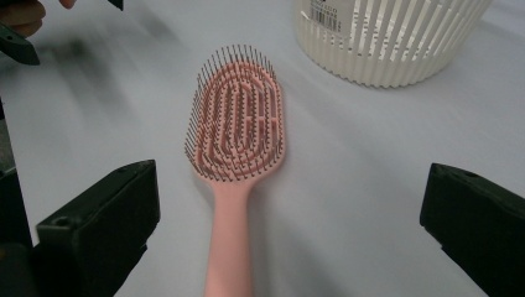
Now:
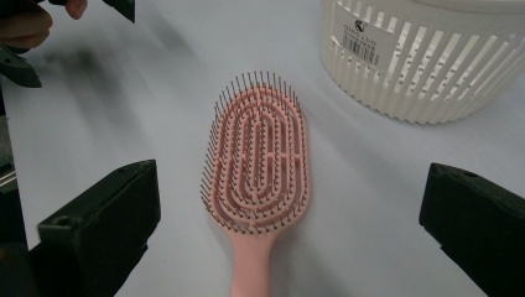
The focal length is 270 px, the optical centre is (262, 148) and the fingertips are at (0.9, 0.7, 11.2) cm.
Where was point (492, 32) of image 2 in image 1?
out of view
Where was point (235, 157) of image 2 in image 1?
[217, 122]
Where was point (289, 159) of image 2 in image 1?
[265, 121]
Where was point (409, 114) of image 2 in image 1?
[373, 79]
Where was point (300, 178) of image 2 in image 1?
[276, 137]
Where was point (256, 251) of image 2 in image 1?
[235, 195]
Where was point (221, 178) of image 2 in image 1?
[204, 140]
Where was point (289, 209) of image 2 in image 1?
[265, 161]
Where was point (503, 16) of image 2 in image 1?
out of view
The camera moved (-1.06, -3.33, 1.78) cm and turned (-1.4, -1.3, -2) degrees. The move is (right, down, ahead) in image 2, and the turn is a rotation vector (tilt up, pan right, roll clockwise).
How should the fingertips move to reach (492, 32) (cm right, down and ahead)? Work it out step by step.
Same point in image 1: out of view, so can't triangulate
Estimated depth ≈ 13.1 cm
Right of the camera ≈ 11.3 cm
Down from the camera ≈ -5.7 cm
Offset = (right, down, depth) - fingertips = (11.3, -5.7, 13.1) - (0.9, 0.7, 11.2) = (10.4, -6.4, 1.9) cm
Is that point where the fingertips would close? no
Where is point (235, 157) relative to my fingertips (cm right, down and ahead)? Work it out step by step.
Same point in image 1: (217, 122)
Lens distortion: small
Without the rotation = (217, 122) rotated by (1.4, 1.3, 2) degrees = (224, 114)
Shift in y = 114 - 157 = -43 px
Pixels from centre = 114 - 148 = -34 px
Depth = (focal length · move down - pixels from centre · move ahead) / shift = (270 · (-3.33) - (-34) · 1.78) / (-43) = (-899.1 - (-60.52)) / (-43) = -838.58 / (-43) = 19.5 cm
Right of the camera = (x - centre x) · depth / focal length = (235 - 262) · 19.5 / 270 = -1.9 cm
Down from the camera = (y - centre y) · depth / focal length = (157 - 148) · 19.5 / 270 = 0.7 cm
Offset = (right, down, depth) - fingertips = (-1.9, 0.7, 19.5) - (0.9, 0.7, 11.2) = (-2.8, 0.0, 8.3) cm
Is that point where the fingertips would close? no
